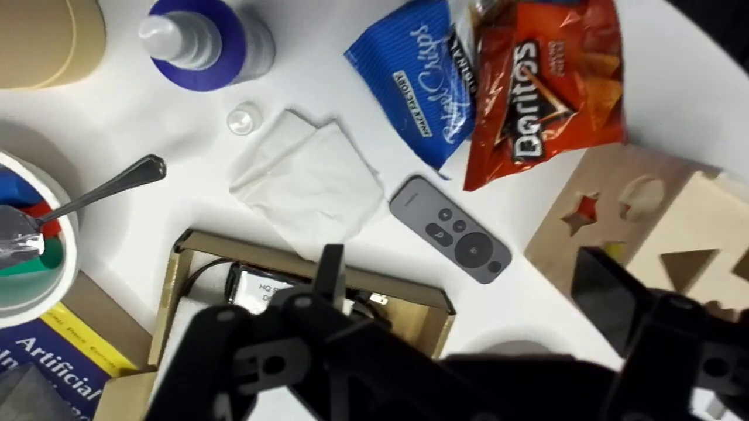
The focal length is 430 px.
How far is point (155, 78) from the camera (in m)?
0.36
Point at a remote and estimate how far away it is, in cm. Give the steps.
Location: (450, 228)
Endpoints: (434, 248), (465, 212)
Apparent span = √((465 - 434)² + (248 - 212)²) = 48 px
Physical span ≈ 4.7 cm
Distance = focal length × physical span / apparent span = 430 × 4.7 / 48 = 42.1 cm
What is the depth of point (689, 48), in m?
0.39
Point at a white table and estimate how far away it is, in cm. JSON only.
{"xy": [175, 211], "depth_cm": 39.9}
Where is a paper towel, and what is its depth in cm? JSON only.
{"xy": [316, 180], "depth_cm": 39.8}
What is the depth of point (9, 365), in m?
0.40
